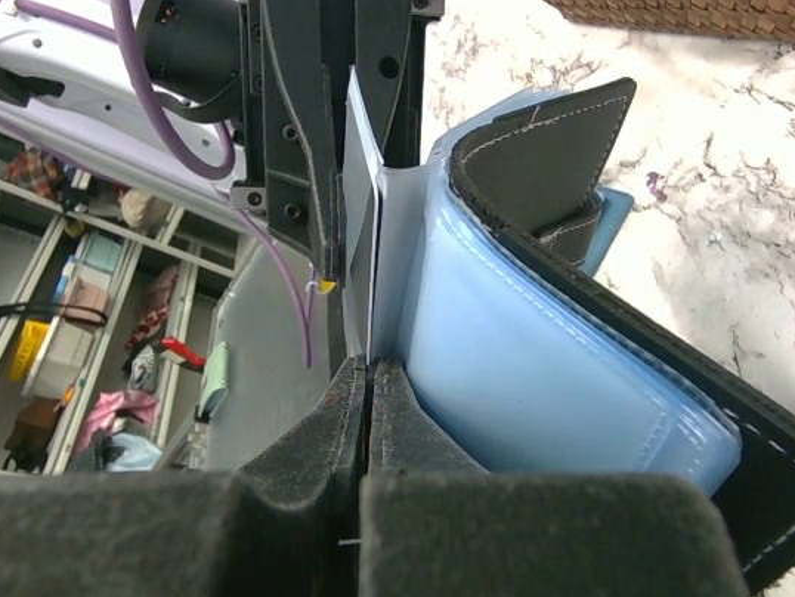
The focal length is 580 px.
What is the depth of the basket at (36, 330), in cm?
216.1
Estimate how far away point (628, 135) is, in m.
0.358
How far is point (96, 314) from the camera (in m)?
2.350
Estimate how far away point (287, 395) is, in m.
0.686
